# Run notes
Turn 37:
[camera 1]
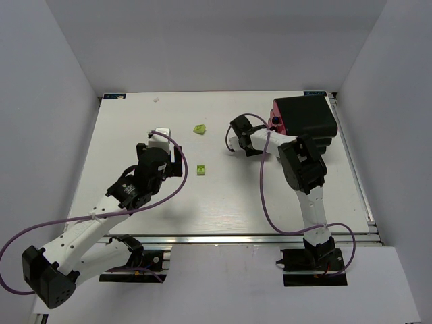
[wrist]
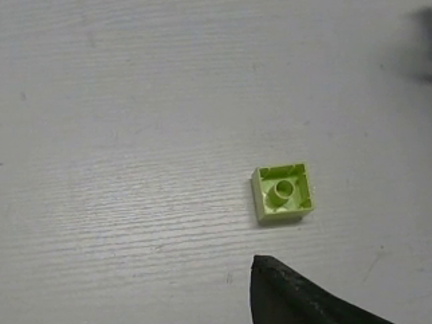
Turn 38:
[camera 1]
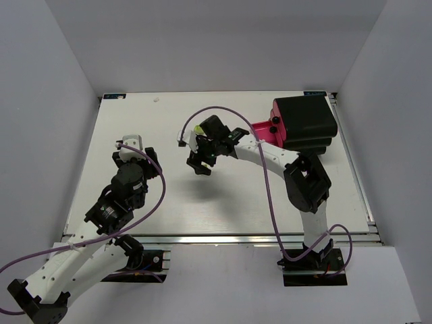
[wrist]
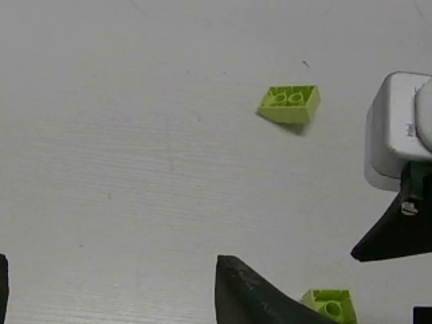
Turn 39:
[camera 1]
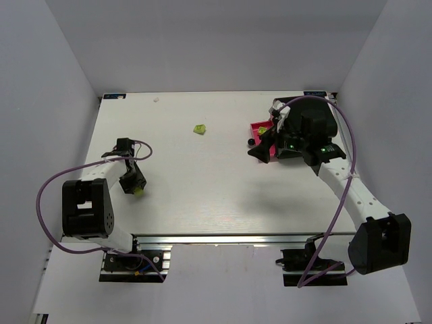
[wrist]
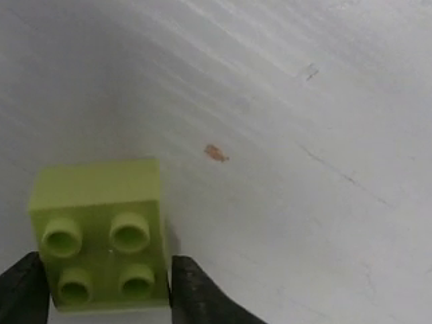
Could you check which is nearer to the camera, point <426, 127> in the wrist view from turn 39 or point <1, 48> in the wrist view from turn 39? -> Point <1, 48> in the wrist view from turn 39
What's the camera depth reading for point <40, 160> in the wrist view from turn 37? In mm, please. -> Roughly 351 mm
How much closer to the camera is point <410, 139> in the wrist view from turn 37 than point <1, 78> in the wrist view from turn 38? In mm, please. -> 101 mm
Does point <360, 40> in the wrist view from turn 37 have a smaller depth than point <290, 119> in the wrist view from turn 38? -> Yes
